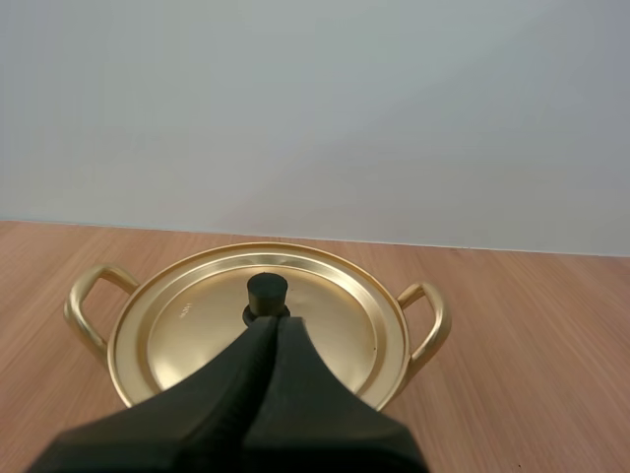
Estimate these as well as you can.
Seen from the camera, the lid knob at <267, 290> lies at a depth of 8.2 inches.
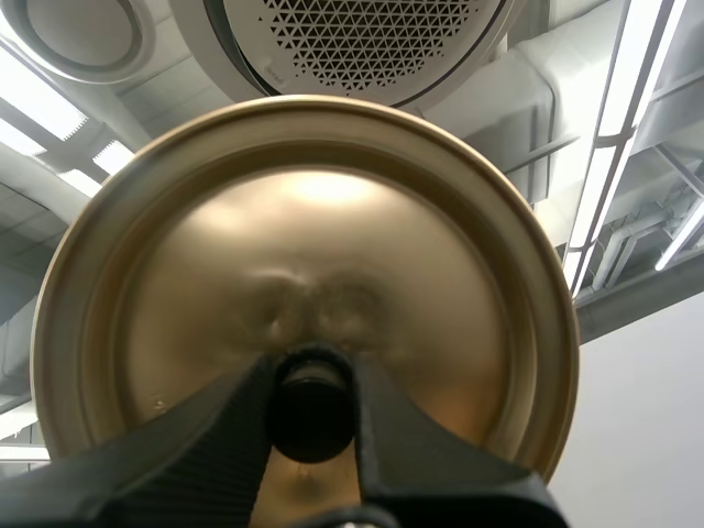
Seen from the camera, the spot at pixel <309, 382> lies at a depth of 4.5 inches.
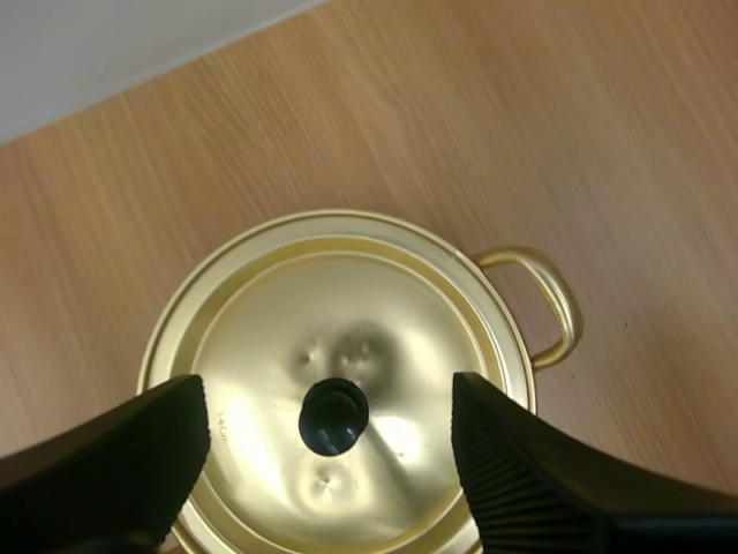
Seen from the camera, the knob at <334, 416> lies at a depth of 6.4 inches.
